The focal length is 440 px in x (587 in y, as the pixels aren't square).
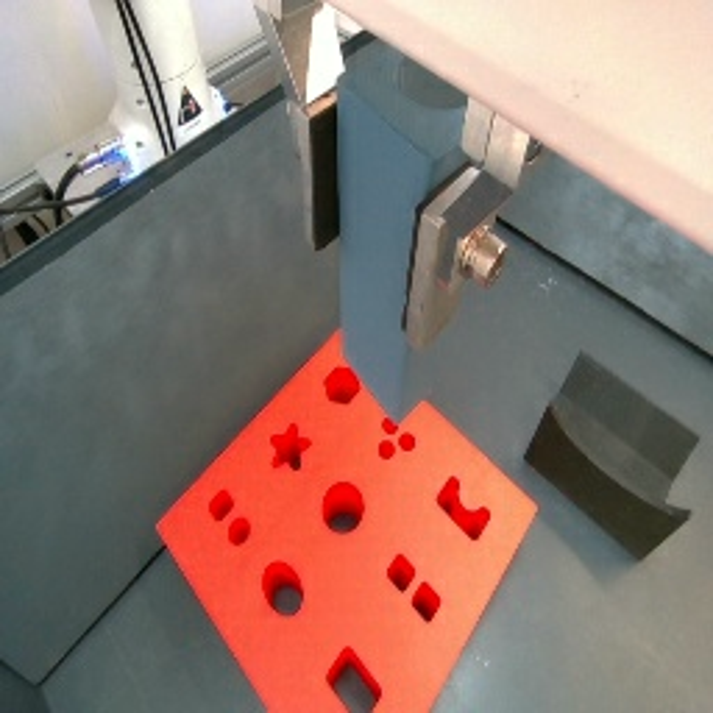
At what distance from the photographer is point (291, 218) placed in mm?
469

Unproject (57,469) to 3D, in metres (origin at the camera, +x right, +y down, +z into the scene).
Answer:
(-0.241, 0.068, 0.357)

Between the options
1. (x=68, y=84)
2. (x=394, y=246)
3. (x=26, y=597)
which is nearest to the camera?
(x=394, y=246)

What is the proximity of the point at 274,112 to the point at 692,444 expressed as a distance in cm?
48.3

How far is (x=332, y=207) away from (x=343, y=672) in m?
0.30

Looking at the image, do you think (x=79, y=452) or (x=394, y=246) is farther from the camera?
(x=79, y=452)

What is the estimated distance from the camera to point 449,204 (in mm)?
108

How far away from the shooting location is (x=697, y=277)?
19.43 inches

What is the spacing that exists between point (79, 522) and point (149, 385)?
102 millimetres

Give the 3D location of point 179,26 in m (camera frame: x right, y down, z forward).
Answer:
(-0.193, -0.286, 0.495)

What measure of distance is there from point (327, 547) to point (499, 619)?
158mm

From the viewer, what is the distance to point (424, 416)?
1.344 ft

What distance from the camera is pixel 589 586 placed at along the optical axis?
38.3 centimetres

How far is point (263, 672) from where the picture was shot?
0.31 metres

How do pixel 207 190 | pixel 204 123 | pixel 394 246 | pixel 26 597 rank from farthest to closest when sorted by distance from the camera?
pixel 204 123, pixel 207 190, pixel 26 597, pixel 394 246

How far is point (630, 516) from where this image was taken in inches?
14.77

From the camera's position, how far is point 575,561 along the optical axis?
394 mm

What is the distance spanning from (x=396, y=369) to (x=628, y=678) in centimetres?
33.4

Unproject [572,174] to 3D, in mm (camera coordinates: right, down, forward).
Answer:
(291, -181, 562)

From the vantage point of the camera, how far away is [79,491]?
36.6 cm

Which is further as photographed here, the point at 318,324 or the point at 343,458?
the point at 318,324

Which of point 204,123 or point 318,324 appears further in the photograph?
point 204,123

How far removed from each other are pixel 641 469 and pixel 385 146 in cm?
43.3
